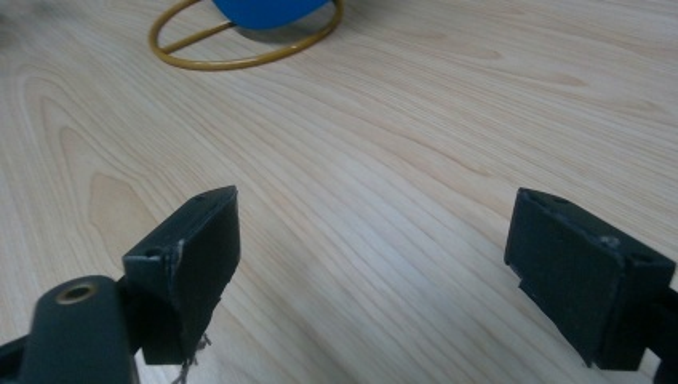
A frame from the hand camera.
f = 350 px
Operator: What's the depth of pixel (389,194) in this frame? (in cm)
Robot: ~15.3 centimeters
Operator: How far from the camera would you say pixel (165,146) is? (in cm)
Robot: ~18.8 centimeters
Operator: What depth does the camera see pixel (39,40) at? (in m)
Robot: ~0.296 meters
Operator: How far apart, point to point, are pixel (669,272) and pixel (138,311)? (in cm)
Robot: ~9.7 centimeters
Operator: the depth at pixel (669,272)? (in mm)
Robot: ~61 millimeters
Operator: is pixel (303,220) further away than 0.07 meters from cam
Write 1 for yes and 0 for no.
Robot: 1
